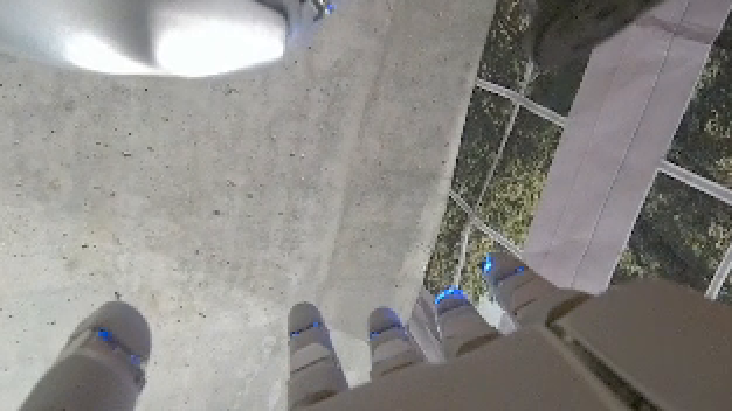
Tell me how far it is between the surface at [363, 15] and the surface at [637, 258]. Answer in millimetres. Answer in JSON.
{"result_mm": 494}
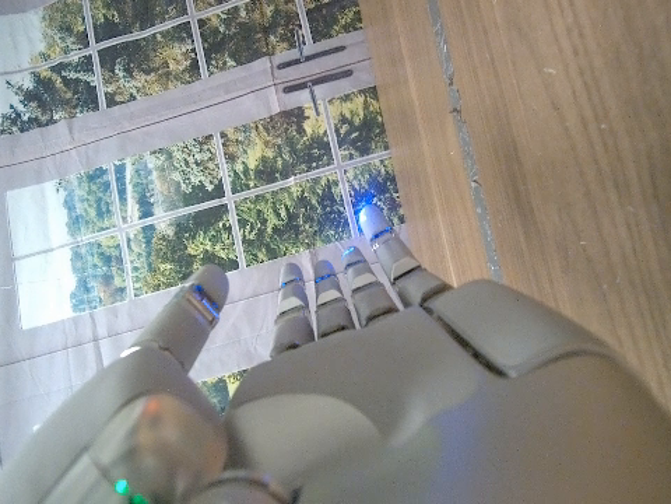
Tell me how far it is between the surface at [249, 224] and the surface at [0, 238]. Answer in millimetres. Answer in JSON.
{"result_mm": 444}
